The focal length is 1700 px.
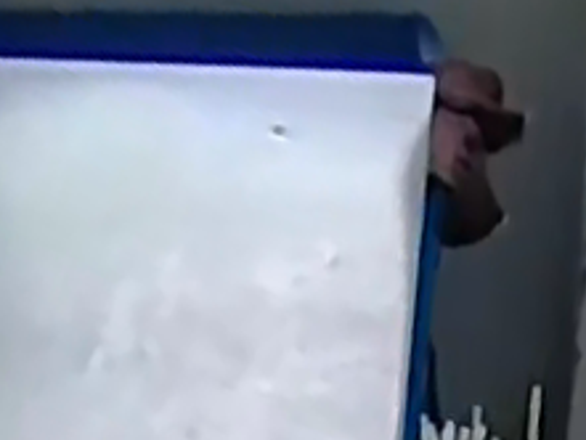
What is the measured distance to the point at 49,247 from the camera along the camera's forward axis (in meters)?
1.02

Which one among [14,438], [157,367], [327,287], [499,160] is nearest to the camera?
[14,438]

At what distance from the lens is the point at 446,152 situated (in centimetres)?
145.5

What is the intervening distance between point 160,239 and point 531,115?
2.093ft

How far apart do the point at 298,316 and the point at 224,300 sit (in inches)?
1.81

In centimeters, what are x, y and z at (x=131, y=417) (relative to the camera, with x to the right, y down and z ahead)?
(-8.5, 10.4, 89.2)

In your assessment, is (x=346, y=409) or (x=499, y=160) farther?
(x=499, y=160)

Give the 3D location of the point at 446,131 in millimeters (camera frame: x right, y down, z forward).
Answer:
(132, -77, 1483)

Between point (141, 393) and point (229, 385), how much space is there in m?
0.05

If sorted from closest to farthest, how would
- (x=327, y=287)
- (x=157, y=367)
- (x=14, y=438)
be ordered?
(x=14, y=438), (x=157, y=367), (x=327, y=287)

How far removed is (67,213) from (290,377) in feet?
0.66

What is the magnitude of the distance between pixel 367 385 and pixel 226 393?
0.08 meters

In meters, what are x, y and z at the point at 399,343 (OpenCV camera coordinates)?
(0.059, 0.069, 0.959)

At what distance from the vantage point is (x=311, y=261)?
3.486 ft

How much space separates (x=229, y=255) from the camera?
41.60 inches

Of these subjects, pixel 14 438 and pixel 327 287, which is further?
pixel 327 287

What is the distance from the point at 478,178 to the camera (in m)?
1.48

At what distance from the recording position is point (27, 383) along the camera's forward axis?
900 millimetres

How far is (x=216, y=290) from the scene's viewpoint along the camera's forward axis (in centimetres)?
101.7

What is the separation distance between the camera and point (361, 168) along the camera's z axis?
48.56 inches

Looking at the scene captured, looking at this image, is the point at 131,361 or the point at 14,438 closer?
the point at 14,438

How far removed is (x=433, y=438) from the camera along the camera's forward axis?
131.3 cm

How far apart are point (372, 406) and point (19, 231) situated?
0.26 metres
